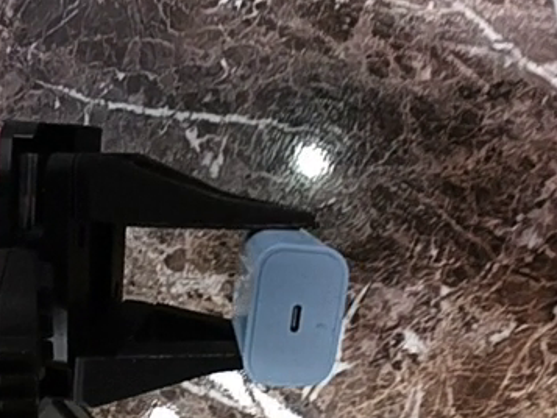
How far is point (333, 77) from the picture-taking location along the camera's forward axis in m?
0.320

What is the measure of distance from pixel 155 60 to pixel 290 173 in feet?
0.494

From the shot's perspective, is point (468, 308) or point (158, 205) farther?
point (468, 308)

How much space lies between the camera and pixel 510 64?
0.276m

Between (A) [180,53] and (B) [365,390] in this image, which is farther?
(A) [180,53]

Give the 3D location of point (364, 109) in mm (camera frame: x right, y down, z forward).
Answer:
(50, -58, 307)

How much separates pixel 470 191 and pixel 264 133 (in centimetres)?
13.1

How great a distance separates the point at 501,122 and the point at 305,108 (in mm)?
118

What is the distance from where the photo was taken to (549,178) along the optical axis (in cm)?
25.6

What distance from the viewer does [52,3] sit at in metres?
0.463

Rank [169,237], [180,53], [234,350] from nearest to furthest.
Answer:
[234,350], [169,237], [180,53]

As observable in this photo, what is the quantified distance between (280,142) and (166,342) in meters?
0.177

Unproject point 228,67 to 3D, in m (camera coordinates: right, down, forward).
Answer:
(-0.033, -0.096, 0.354)

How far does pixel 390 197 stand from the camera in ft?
0.950

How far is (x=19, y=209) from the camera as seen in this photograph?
0.153 m

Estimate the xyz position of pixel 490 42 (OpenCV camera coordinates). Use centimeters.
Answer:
(12.3, -9.5, 28.3)

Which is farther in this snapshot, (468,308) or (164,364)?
(468,308)

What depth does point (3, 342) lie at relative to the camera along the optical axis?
81 millimetres

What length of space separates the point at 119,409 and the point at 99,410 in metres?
0.019

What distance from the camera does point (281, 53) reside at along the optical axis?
33.9cm

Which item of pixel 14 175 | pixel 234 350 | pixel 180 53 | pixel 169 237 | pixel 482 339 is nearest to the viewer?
pixel 14 175

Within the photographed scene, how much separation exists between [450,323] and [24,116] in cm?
39.0

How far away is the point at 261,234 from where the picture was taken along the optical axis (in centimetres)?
17.0
